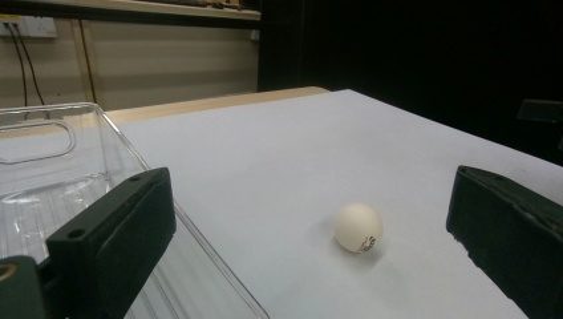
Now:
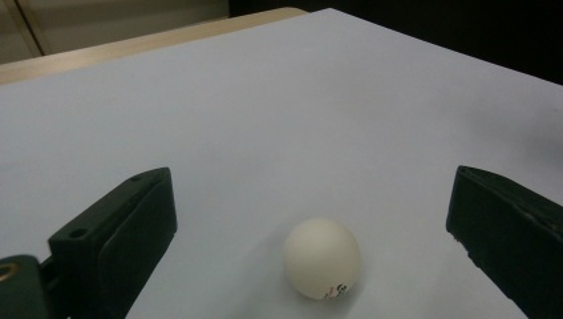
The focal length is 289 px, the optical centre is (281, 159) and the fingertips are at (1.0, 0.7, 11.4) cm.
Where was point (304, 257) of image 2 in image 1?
[349, 219]
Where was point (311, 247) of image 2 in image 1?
[352, 217]
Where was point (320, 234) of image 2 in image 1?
[358, 209]
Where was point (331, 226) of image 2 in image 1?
[364, 206]
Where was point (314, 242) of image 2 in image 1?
[355, 212]
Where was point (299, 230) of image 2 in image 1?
[344, 208]
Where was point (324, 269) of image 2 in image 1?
[361, 226]
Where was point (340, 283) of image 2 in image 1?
[371, 236]
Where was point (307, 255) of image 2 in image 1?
[350, 219]
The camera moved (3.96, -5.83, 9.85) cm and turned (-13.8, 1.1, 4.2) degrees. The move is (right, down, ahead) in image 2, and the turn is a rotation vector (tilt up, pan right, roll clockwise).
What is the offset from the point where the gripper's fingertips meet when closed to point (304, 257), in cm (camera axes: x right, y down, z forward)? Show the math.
Match in image 1: (349, 219)
Lens distortion: small
With the camera's turn undone = (349, 219) rotated by (13.8, -1.1, -4.2) degrees = (344, 144)
Disparity in y = 144 - 257 = -113 px
Pixels from centre = 144 - 159 = -15 px
Depth = (focal length * move down - pixels from centre * move ahead) / disparity = (289 * (-5.83) - (-15) * 9.85) / (-113) = (-1684.87 - (-147.75)) / (-113) = -1537.12 / (-113) = 13.6 cm
Right of the camera = (x - centre x) * depth / focal length = (304 - 281) * 13.6 / 289 = 1.1 cm
Down from the camera = (y - centre y) * depth / focal length = (257 - 159) * 13.6 / 289 = 4.6 cm
From the fingertips = (right, down, depth) - fingertips = (1.1, 4.6, 13.6) - (1.0, 0.7, 11.4) = (0.1, 3.9, 2.2) cm
Would closing now pinch that exact spot? no
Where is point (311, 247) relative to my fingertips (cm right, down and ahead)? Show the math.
Match in image 1: (352, 217)
Lens distortion: small
With the camera's turn undone = (352, 217) rotated by (13.8, -1.1, -4.2) degrees = (346, 142)
Disparity in y = 142 - 247 = -105 px
Pixels from centre = 142 - 159 = -17 px
Depth = (focal length * move down - pixels from centre * move ahead) / disparity = (289 * (-5.83) - (-17) * 9.85) / (-105) = (-1684.87 - (-167.45)) / (-105) = -1517.42 / (-105) = 14.5 cm
Right of the camera = (x - centre x) * depth / focal length = (311 - 281) * 14.5 / 289 = 1.5 cm
Down from the camera = (y - centre y) * depth / focal length = (247 - 159) * 14.5 / 289 = 4.4 cm
From the fingertips = (right, down, depth) - fingertips = (1.5, 4.4, 14.5) - (1.0, 0.7, 11.4) = (0.5, 3.7, 3.1) cm
Would closing now pinch that exact spot? no
